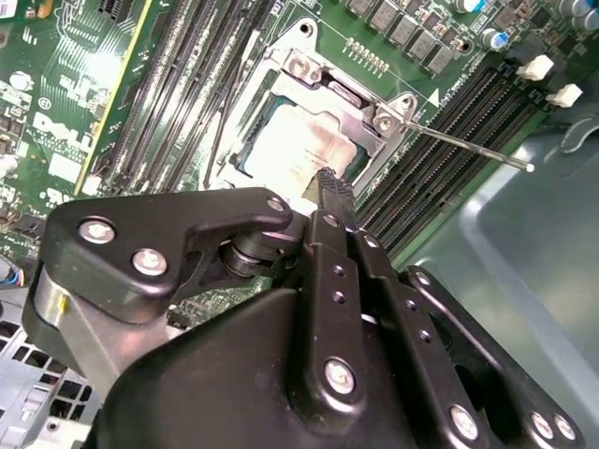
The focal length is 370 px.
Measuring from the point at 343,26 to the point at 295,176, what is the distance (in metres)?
0.068

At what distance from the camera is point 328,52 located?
0.158 metres

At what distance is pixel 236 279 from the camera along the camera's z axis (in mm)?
109

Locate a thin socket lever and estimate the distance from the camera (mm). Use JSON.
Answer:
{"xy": [468, 146], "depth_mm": 130}

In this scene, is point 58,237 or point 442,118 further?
point 442,118

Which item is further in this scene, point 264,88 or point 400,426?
point 264,88

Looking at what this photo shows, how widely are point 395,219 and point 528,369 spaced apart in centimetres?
9.3

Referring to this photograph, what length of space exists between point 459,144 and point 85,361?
130 millimetres

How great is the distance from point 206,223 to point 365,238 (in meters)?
0.058

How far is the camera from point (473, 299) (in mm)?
172

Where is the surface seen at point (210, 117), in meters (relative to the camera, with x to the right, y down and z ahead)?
(-0.040, -0.048, 0.169)

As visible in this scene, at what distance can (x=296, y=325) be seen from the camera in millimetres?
77

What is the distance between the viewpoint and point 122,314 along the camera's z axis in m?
0.067

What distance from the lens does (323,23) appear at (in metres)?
0.151

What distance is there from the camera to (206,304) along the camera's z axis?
23.6 cm

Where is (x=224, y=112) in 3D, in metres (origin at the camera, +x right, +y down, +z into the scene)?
(-0.033, -0.050, 0.168)

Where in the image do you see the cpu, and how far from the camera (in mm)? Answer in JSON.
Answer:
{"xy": [298, 142], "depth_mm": 171}

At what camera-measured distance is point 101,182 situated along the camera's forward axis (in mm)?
171

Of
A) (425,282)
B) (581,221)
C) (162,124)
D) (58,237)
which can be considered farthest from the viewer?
(162,124)
